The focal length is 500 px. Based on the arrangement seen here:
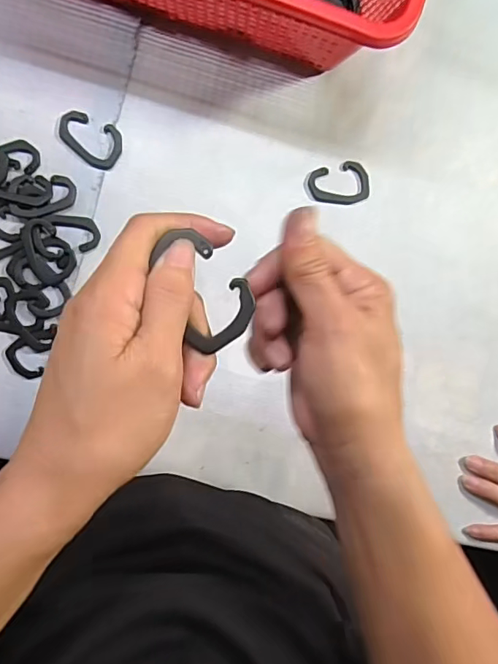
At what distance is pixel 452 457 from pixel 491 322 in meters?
0.131

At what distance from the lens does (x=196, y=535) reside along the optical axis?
30.5 cm

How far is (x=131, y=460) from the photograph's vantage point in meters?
0.176

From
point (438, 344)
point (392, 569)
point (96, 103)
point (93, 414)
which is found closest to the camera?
point (93, 414)

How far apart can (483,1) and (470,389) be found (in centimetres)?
34.7

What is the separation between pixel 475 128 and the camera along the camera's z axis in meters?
0.441

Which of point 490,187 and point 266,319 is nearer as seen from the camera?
point 266,319

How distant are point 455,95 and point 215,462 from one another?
387 millimetres

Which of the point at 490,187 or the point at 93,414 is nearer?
the point at 93,414

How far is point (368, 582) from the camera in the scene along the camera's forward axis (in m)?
0.234

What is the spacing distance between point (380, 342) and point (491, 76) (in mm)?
363

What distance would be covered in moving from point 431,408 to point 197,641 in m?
0.305

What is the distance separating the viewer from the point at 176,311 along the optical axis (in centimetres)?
18.9

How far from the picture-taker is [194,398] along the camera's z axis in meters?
0.205

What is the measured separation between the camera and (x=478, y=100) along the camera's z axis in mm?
440

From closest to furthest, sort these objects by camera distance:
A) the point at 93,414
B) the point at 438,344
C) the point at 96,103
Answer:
the point at 93,414 < the point at 96,103 < the point at 438,344

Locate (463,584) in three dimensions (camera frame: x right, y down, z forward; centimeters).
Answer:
(9.8, 11.6, 22.7)

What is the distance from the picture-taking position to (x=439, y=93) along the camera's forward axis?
437mm

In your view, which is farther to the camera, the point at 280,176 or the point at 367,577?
the point at 280,176

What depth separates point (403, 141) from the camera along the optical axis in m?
0.437

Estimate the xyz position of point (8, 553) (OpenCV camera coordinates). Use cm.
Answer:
(-8.1, 7.4, 16.6)

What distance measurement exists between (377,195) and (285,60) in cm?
13.9

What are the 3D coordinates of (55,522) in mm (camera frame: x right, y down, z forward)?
(-66, 65, 169)
